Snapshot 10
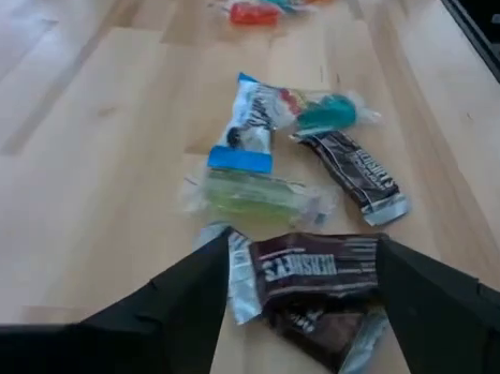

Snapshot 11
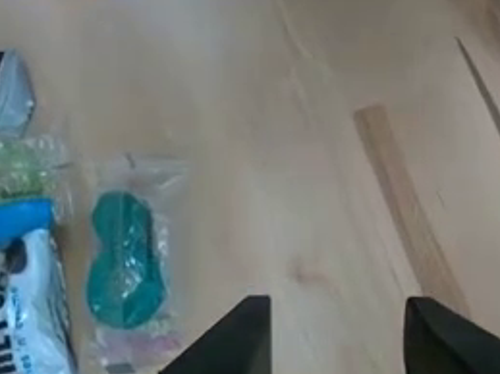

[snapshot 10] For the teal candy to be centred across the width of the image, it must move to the left.
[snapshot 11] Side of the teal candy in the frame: left.
